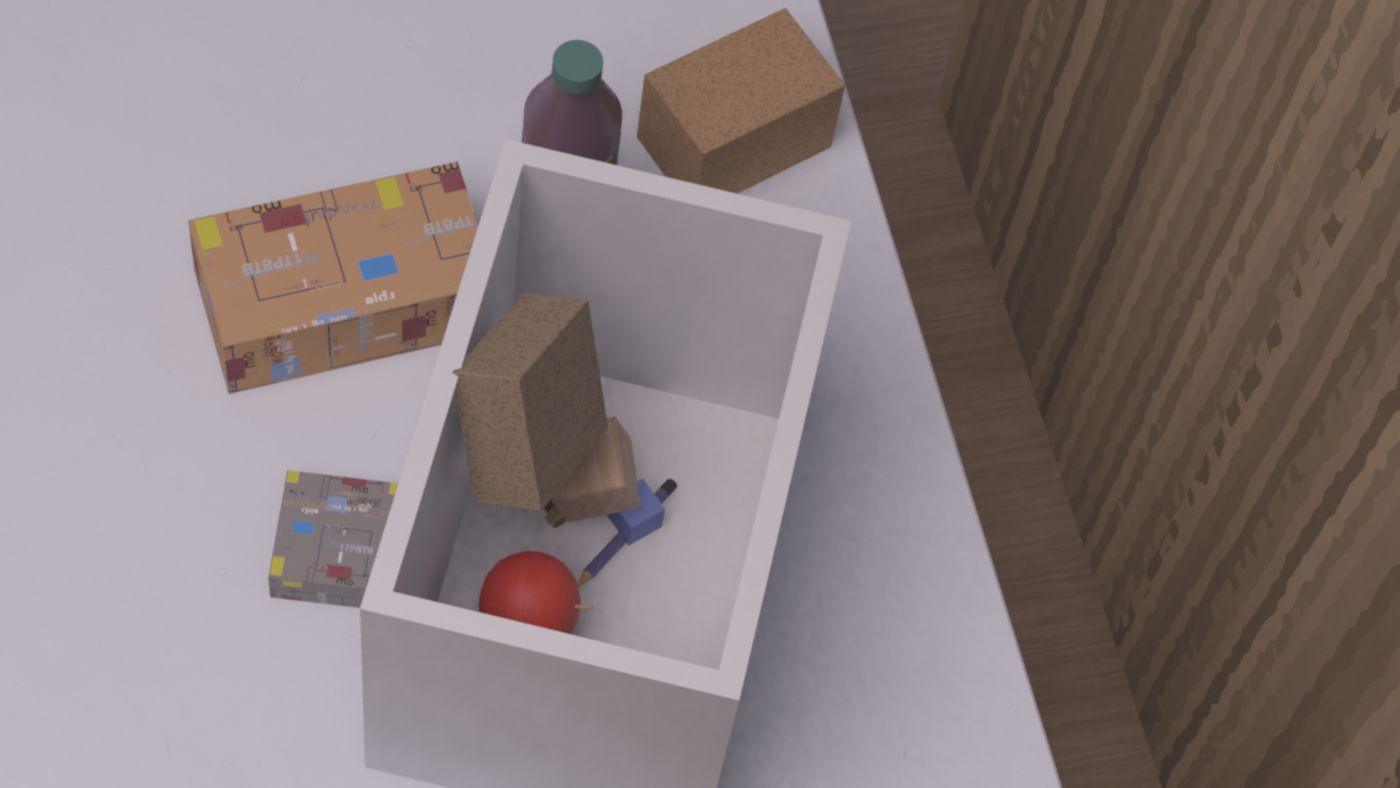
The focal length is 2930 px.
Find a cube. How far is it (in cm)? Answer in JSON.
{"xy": [640, 517], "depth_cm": 175.9}
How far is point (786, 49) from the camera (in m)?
1.879
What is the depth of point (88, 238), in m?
1.850
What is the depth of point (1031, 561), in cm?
274.6
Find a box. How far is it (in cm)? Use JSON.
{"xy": [328, 537], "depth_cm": 173.3}
